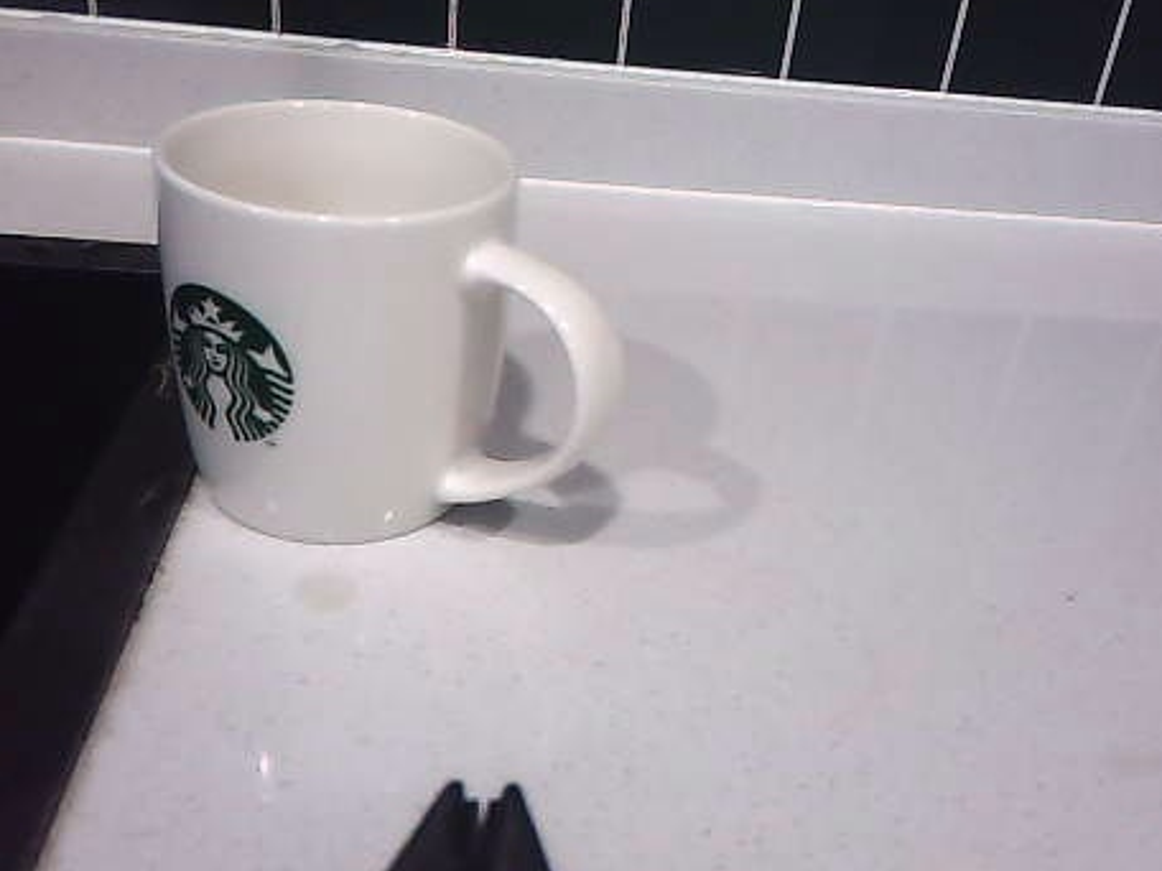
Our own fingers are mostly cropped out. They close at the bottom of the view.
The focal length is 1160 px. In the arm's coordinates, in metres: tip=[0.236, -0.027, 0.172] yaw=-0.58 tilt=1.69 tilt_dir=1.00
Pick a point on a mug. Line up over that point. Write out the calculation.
Mug: at (332, 322)
Spot straight below the gripper: below the image
Error right in the image ≈ -0.053 m
Error up in the image ≈ 0.171 m
Image right, in the arm's axes = (cos(yaw), sin(yaw)) = (cos(-0.58), sin(-0.58)) = (0.836, -0.548)
Image up, in the arm's axes = (-sin(yaw), cos(yaw)) = (0.548, 0.836)
Move = error right * image right + error up * image up = -0.053 * (0.836, -0.548) + 0.171 * (0.548, 0.836) = (0.049, 0.172) m
New position = tip + move = (0.236, -0.027) + (0.049, 0.172) = (0.285, 0.145) m
Distance to move = sqrt(0.049^2 + 0.172^2) = 0.179 m
Lined up to begin with (within 0.02 m)? 0.179 >= 0.02, so no
